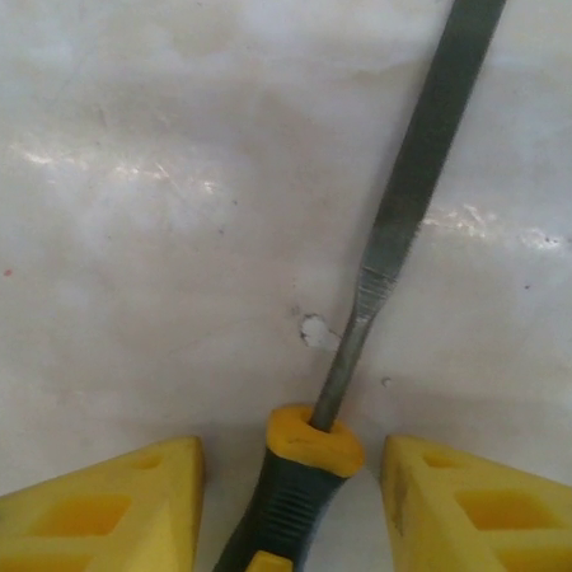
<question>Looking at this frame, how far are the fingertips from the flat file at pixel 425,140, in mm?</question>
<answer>Roughly 62 millimeters</answer>
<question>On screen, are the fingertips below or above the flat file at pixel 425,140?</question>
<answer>Below</answer>
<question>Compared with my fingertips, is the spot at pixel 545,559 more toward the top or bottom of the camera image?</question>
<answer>Bottom</answer>
